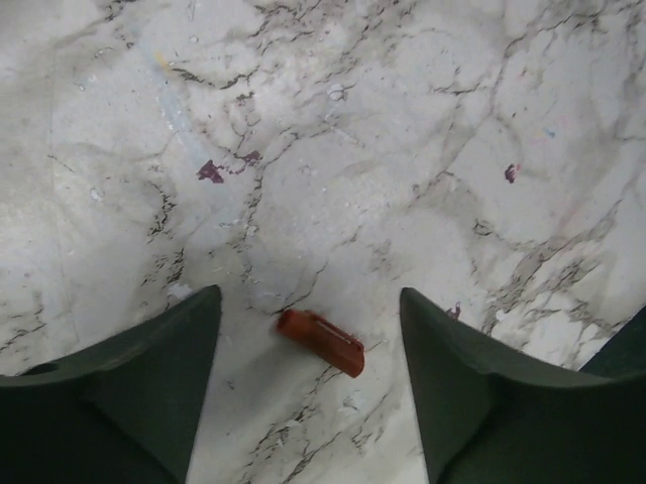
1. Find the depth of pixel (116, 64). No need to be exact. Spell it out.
thirteen centimetres
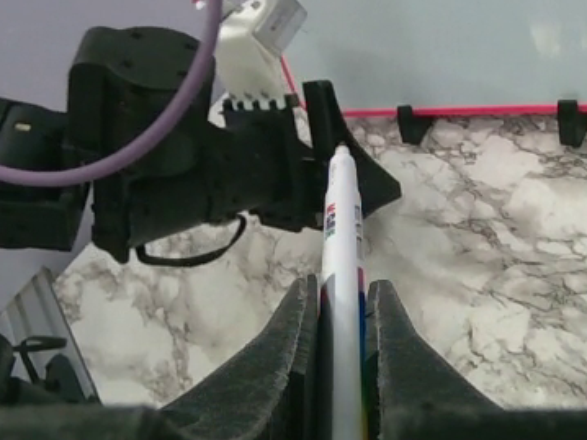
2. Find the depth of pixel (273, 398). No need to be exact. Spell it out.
eight centimetres
